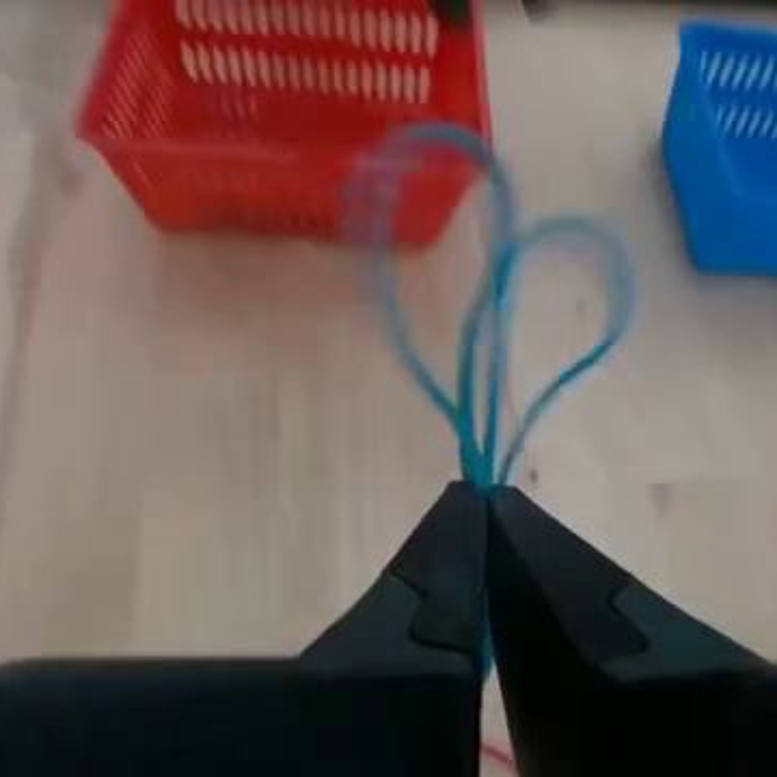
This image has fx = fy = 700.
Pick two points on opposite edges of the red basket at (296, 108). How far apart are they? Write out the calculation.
Actual size ≈ 15.2 cm
Edges: (78, 120), (488, 120)
Size in the image = 488 - 78 = 410 px
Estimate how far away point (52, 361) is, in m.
0.263
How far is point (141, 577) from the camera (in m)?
0.230
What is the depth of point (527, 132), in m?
0.358
